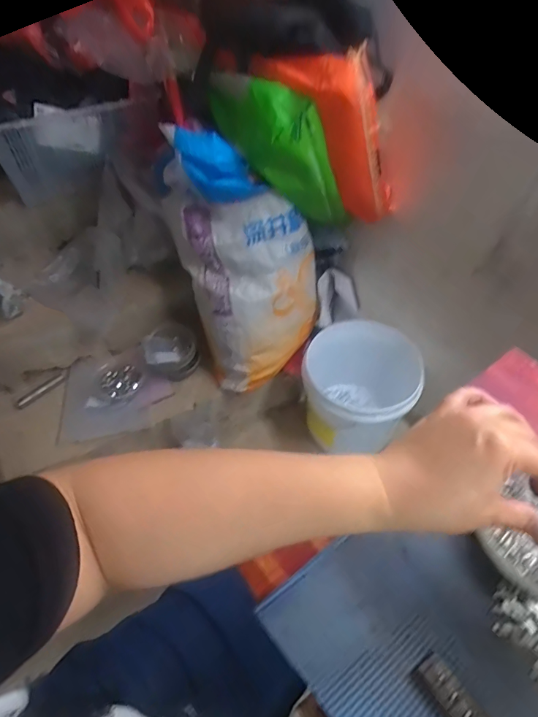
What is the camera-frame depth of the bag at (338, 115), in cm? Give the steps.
Edges: (338, 54), (366, 223)
Actual span across the line of sight ≈ 30.1 cm
Span in the image = √((366 - 338)² + (223 - 54)²) = 171 px
Focal length ≈ 410 px
Distance = focal length × actual span / span in the image = 410 × 30.1 / 171 = 72.2 cm
